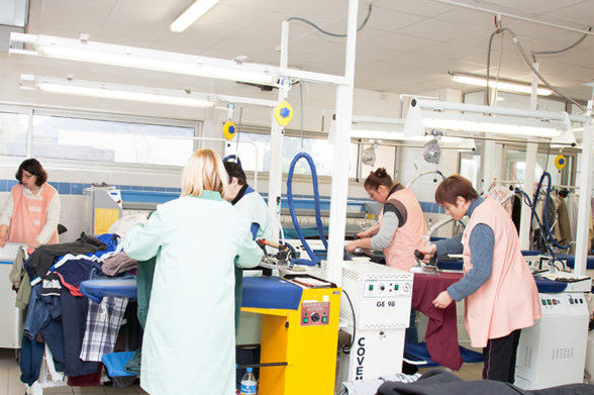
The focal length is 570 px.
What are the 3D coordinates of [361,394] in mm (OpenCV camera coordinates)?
(162, 498, 1443)

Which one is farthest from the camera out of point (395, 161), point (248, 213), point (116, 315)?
point (395, 161)

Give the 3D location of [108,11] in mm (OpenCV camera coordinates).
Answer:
(-1706, -1682, 5167)

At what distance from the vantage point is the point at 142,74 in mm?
6863

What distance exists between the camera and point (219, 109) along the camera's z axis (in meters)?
7.22

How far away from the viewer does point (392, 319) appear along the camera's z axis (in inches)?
129

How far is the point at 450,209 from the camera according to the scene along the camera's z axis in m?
3.42

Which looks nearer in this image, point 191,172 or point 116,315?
point 191,172

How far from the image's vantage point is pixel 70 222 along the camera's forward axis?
6.51 metres

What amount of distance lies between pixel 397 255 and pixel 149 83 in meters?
4.08

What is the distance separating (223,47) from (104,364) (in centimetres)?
416

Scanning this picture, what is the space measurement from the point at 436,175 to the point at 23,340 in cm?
571

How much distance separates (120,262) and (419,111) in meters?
1.98

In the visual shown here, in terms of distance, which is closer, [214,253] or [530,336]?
[214,253]

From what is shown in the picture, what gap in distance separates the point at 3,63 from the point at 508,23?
520cm

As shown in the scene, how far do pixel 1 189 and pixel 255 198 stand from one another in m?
3.86

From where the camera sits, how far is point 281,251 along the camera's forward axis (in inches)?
132

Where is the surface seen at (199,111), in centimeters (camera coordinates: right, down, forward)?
(-124, -109, 725)

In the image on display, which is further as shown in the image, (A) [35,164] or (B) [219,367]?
(A) [35,164]

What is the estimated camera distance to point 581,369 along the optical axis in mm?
3920

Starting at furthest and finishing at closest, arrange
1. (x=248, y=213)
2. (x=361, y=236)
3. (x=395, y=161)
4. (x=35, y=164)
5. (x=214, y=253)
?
1. (x=395, y=161)
2. (x=361, y=236)
3. (x=35, y=164)
4. (x=248, y=213)
5. (x=214, y=253)

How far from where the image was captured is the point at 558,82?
23.3 feet

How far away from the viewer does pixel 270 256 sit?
3609 mm
